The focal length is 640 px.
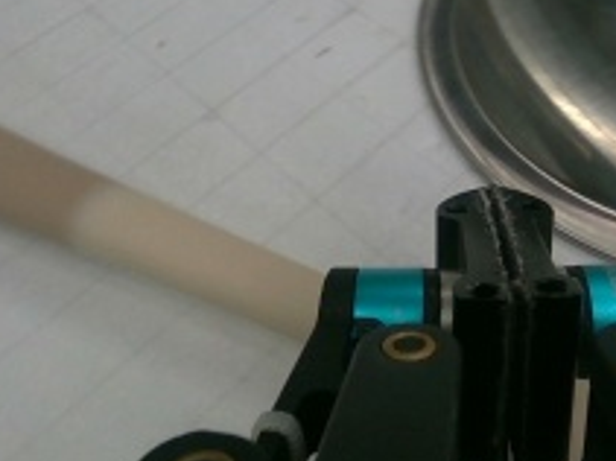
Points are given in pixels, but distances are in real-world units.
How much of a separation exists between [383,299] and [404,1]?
0.11m

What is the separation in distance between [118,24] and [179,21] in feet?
0.06

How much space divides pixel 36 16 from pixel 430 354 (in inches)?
6.65

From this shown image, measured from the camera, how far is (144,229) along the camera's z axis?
0.14 metres

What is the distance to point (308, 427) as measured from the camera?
0.07 meters

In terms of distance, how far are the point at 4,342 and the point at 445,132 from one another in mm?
102

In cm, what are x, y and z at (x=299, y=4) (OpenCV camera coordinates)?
(-0.2, -6.2, 17.5)

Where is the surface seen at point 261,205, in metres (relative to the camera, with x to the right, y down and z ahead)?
(-0.010, -0.006, 0.144)

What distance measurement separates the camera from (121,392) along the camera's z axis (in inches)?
5.07

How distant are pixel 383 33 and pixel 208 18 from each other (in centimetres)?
4.9

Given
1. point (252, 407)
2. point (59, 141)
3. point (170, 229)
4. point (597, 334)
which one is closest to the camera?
point (597, 334)

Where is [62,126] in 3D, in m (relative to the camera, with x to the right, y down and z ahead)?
(-0.059, -0.026, 0.169)

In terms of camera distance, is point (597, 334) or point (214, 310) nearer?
point (597, 334)

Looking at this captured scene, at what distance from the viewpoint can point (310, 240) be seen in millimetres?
137

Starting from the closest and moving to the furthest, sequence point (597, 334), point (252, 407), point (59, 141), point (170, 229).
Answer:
point (597, 334)
point (252, 407)
point (170, 229)
point (59, 141)

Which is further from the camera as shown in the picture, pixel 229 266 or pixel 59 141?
pixel 59 141

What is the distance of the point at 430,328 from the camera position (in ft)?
0.24

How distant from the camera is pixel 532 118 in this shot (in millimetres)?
134

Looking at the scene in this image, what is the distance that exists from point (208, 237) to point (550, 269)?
0.268ft

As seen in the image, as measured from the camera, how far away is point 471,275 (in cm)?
8.0

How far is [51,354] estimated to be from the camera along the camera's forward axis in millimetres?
136

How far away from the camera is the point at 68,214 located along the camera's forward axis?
0.15 meters

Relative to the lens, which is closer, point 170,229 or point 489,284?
point 489,284
